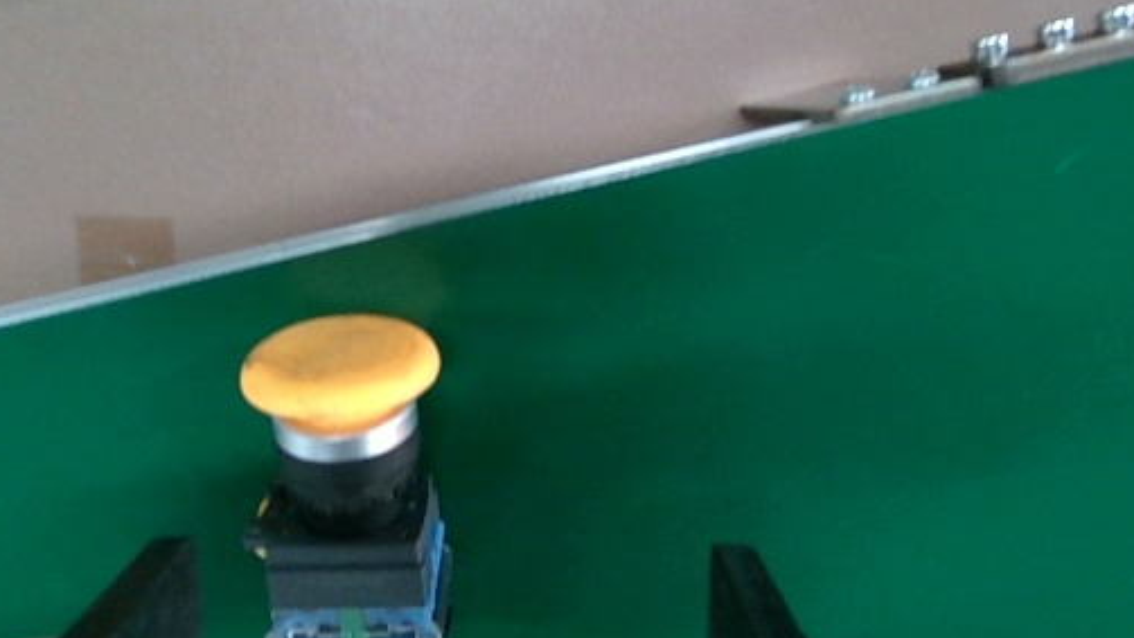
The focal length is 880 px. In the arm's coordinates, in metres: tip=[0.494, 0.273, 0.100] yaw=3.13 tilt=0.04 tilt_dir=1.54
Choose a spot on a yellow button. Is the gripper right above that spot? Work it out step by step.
Yellow button: pixel (346, 497)
Spot straight below the gripper: (471, 484)
Error right in the image ≈ -0.023 m
Error up in the image ≈ 0.010 m
Image right, in the arm's axes = (cos(yaw), sin(yaw)) = (cos(3.13), sin(3.13)) = (-1.000, 0.012)
Image up, in the arm's axes = (-sin(yaw), cos(yaw)) = (-0.012, -1.000)
Move = error right · image right + error up · image up = -0.023 · (-1.000, 0.012) + 0.010 · (-0.012, -1.000) = (0.023, -0.010) m
Target = tip + move = (0.494, 0.273) + (0.023, -0.010) = (0.517, 0.263) m
Distance to move = √(0.023² + (-0.010)²) = 0.025 m
Lined up (within 0.02 m)? 0.025 ≥ 0.02, so no
